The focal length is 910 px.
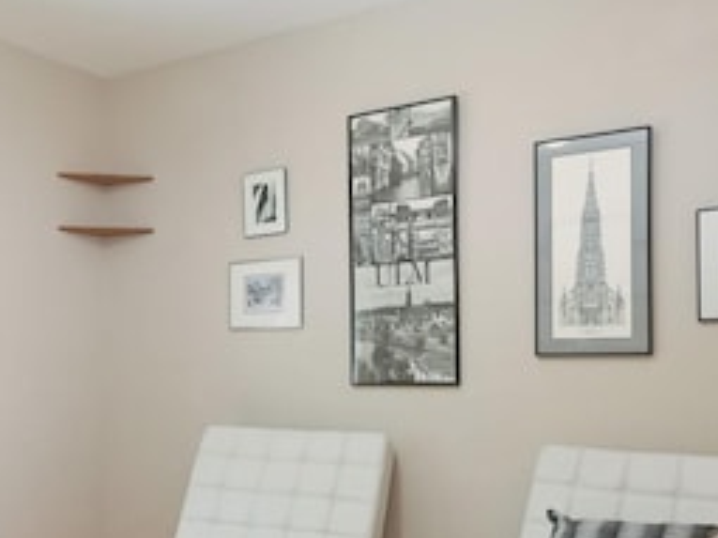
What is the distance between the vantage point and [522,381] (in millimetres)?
3320

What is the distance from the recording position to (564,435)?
10.6 ft

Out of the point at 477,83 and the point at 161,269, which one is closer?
the point at 477,83

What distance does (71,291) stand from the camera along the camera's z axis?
4.13m

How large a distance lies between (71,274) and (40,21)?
3.69 ft

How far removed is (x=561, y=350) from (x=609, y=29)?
1094 mm

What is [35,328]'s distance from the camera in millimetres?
3920

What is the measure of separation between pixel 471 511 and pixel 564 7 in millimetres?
1815

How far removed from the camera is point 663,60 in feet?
10.4

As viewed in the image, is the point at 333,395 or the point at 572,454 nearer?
the point at 572,454

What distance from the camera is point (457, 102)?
3525 millimetres

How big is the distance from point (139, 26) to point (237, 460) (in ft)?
6.07

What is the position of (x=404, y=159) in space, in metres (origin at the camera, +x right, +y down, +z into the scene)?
(0.16, -0.41, 3.60)

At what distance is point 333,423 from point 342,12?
5.44 feet

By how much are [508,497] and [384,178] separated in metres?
1.29

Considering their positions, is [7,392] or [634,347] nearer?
[634,347]

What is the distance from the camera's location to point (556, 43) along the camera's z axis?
3.37 metres

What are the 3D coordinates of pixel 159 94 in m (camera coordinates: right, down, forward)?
(-0.95, -0.81, 4.27)

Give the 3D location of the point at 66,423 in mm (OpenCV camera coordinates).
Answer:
(-1359, 717, 4047)

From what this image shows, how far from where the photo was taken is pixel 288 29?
393 cm

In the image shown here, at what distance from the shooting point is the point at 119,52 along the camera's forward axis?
413 centimetres
